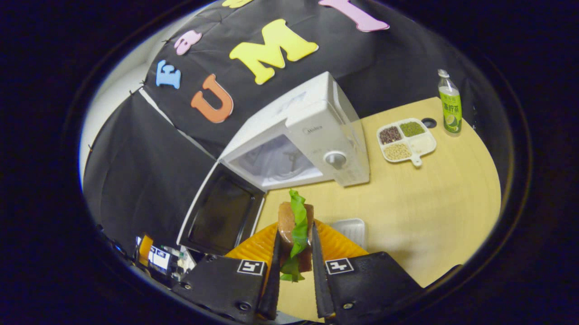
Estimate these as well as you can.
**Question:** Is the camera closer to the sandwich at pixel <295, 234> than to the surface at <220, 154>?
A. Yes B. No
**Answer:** A

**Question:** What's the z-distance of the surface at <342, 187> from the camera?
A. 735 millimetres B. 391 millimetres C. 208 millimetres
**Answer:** B

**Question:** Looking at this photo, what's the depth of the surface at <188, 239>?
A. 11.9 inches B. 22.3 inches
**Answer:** A

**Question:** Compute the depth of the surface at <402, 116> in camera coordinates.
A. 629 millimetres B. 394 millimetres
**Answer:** B

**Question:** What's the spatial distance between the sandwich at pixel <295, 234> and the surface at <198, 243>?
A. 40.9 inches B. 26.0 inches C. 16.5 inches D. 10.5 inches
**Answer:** C

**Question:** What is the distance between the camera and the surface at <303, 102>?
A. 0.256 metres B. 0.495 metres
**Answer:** A

